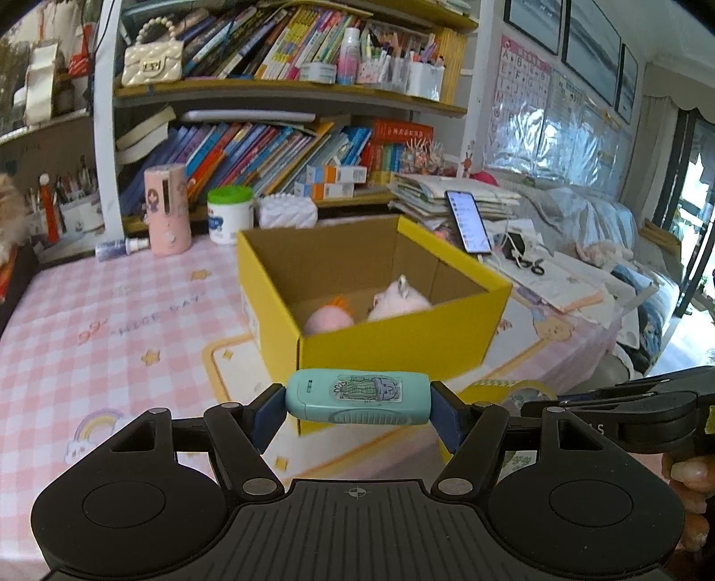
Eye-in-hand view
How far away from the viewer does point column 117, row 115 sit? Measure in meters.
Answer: 0.503 meters
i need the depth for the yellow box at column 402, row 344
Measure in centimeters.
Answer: 28.6 centimeters
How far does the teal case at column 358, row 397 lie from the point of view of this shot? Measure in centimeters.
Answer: 13.1 centimeters
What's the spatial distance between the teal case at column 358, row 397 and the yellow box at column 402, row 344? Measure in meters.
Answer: 0.159 meters
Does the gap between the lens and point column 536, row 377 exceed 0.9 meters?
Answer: No
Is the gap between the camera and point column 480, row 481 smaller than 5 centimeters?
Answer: No
